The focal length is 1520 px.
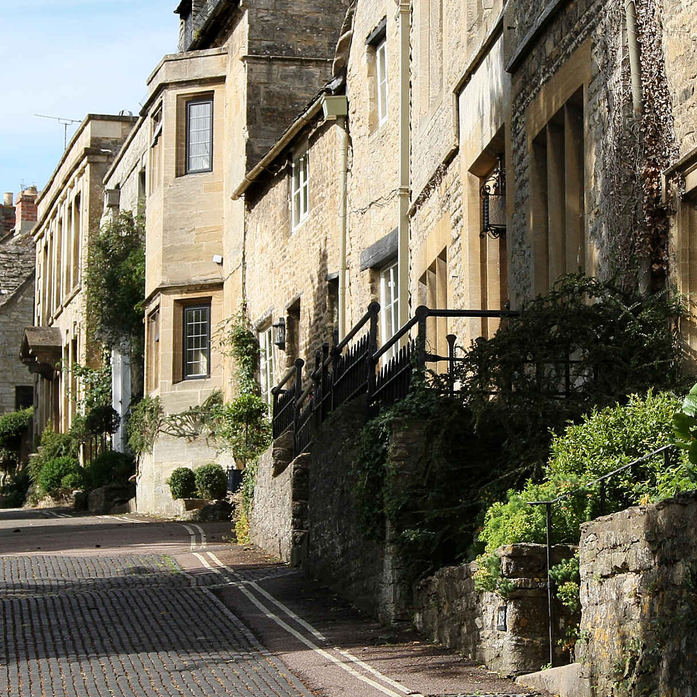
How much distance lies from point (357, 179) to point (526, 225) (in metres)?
7.95

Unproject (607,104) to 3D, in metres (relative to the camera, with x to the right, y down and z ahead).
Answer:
(2.10, -1.98, 12.49)

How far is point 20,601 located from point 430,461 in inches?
194

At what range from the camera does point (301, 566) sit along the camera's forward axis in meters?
17.3

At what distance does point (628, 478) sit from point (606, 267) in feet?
9.48

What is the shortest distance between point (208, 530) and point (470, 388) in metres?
12.0

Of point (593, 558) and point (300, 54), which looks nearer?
point (593, 558)

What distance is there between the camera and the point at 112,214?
1470 inches

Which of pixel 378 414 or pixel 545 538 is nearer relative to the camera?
pixel 545 538

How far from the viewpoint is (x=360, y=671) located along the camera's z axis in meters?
11.0

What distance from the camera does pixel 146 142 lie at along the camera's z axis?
33599mm

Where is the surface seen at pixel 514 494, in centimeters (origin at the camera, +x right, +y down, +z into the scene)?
(119, 105, 1106)

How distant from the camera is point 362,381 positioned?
15989mm

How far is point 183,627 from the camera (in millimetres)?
13333

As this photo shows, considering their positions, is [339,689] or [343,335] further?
[343,335]

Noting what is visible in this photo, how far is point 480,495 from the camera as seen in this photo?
1185cm

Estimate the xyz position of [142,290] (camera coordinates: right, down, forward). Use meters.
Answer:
(-4.59, -1.28, 33.77)

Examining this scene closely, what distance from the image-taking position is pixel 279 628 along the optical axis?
13256 millimetres

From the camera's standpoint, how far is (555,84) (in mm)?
13813

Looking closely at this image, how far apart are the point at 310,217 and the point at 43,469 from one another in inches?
576

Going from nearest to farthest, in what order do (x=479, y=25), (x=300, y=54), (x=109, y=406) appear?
(x=479, y=25) < (x=300, y=54) < (x=109, y=406)

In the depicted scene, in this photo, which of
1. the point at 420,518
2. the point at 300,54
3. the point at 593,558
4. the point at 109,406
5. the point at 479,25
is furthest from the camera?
the point at 109,406

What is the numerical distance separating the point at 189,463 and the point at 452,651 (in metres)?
18.4
